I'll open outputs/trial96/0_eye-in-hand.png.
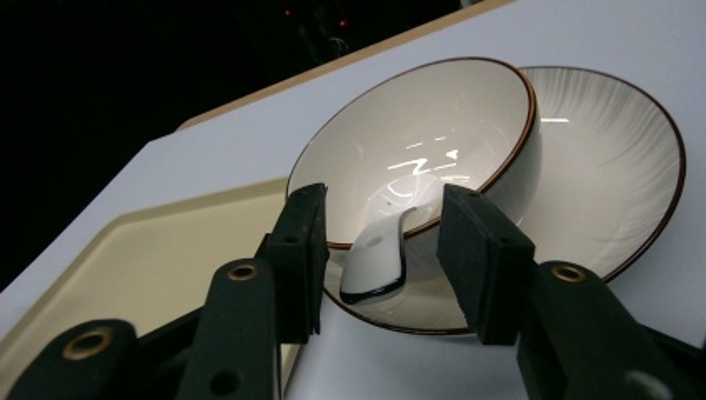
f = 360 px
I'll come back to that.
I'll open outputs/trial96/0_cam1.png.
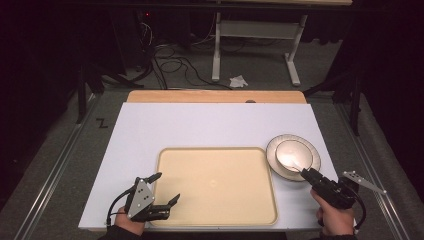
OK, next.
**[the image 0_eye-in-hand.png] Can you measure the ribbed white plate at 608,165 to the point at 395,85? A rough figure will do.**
11 cm.

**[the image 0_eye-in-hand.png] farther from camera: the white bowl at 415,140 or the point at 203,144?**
The point at 203,144.

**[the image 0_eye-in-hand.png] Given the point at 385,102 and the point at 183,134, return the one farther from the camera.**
The point at 183,134.

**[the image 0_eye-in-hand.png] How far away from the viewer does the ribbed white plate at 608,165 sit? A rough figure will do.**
17 cm.

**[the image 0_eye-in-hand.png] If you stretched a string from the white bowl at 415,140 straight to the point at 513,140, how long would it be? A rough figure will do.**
5 cm.

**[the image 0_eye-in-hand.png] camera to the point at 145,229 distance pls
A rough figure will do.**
41 cm.

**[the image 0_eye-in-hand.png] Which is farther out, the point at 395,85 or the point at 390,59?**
The point at 390,59.

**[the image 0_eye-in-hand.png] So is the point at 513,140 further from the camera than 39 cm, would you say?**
No.

